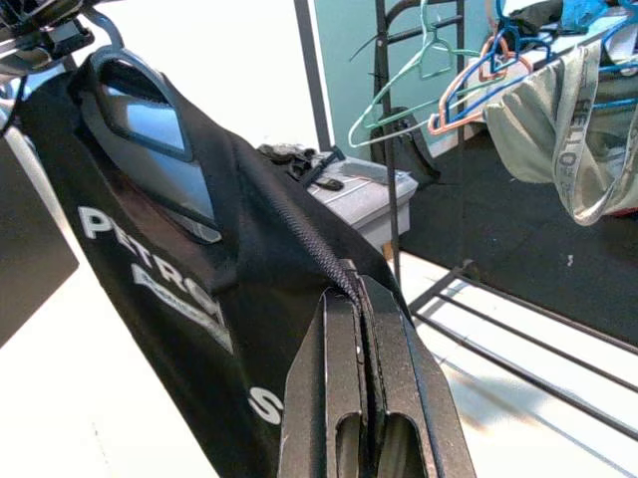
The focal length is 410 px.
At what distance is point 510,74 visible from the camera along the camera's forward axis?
0.64 metres

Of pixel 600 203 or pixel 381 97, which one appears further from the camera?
pixel 381 97

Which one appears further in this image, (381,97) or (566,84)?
(381,97)

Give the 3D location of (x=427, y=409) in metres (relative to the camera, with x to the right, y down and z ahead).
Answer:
(0.018, 0.030, 0.067)

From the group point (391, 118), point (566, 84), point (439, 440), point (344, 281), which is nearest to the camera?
point (439, 440)

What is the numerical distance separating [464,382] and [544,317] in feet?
1.10

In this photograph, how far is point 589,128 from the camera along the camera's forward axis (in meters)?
0.52

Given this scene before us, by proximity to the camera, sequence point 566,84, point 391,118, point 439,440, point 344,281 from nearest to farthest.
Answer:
1. point 439,440
2. point 344,281
3. point 566,84
4. point 391,118

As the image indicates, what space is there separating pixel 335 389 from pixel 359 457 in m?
0.01

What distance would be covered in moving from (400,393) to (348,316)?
22 mm

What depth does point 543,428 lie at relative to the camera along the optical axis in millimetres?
860

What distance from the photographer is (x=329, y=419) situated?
0.07 metres

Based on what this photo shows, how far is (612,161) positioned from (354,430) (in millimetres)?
593

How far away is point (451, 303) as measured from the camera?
1.24 meters

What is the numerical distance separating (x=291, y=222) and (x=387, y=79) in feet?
2.52

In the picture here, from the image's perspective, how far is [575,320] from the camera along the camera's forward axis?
1098 millimetres

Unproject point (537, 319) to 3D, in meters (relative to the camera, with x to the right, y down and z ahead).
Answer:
(0.610, 0.244, 1.125)

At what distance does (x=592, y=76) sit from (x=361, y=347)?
557 mm

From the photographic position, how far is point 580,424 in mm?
852

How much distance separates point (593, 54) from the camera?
47.8 cm

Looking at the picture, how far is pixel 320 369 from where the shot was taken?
0.07m

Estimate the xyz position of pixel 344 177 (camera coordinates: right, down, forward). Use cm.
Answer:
(8.0, -18.2, 134.2)

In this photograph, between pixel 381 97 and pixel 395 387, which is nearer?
pixel 395 387
